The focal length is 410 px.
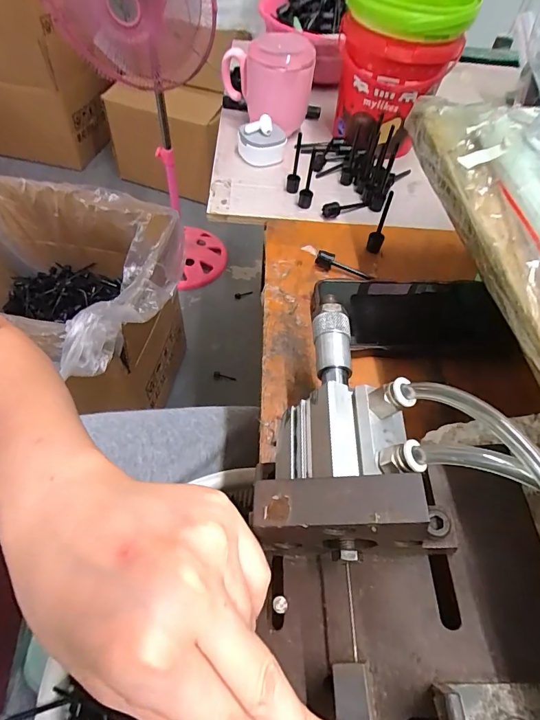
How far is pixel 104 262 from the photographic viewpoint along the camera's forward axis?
1026 millimetres

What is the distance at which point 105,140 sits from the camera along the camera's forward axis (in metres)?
1.68

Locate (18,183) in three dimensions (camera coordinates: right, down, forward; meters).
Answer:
(-0.539, -0.380, 0.872)

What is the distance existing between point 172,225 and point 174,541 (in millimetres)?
802

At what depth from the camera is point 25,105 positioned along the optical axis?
148.5 cm

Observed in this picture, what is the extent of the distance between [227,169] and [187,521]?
0.44m

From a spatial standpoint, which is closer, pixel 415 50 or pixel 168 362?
pixel 415 50

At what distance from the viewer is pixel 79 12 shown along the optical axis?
87.0 cm

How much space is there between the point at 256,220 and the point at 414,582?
14.26 inches

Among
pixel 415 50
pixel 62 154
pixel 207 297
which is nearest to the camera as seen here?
pixel 415 50

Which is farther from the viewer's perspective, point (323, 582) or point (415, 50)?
point (415, 50)

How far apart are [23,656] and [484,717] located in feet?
1.28

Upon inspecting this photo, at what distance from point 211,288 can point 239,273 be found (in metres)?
0.12

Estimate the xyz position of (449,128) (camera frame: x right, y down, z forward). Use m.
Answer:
(0.126, -0.162, 0.285)

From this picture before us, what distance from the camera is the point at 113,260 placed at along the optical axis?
3.316ft

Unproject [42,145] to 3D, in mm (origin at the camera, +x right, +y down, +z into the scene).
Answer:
(-895, -844, 1602)

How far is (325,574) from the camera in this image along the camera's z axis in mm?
216

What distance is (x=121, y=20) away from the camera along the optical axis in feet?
2.62

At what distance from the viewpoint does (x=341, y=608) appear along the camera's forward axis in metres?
0.21

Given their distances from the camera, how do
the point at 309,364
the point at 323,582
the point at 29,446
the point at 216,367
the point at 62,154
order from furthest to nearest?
the point at 62,154, the point at 216,367, the point at 309,364, the point at 323,582, the point at 29,446

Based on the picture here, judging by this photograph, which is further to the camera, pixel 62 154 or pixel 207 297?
pixel 62 154

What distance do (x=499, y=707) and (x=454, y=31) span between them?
0.54 metres

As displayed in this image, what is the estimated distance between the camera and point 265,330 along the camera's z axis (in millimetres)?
346
